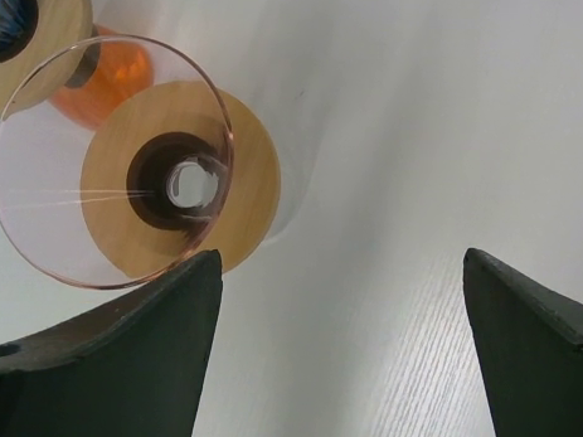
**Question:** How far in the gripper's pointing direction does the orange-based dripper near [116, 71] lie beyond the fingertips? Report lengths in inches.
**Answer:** 5.4 in.

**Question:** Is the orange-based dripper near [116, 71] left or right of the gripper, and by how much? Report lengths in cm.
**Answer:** Left 11.9 cm.

